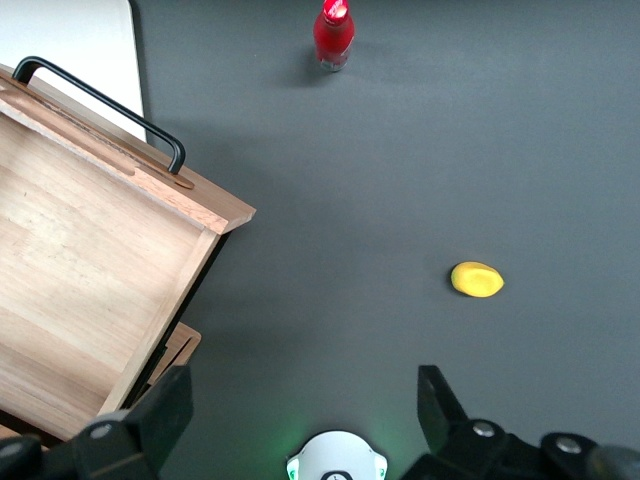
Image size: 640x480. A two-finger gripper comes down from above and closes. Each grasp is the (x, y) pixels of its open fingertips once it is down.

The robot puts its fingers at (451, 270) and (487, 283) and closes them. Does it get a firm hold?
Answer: No

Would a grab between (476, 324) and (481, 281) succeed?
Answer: No

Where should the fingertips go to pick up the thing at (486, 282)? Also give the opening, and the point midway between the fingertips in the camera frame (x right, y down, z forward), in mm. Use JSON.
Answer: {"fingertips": [[474, 255], [474, 299]], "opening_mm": 77, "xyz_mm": [250, 63, 643]}

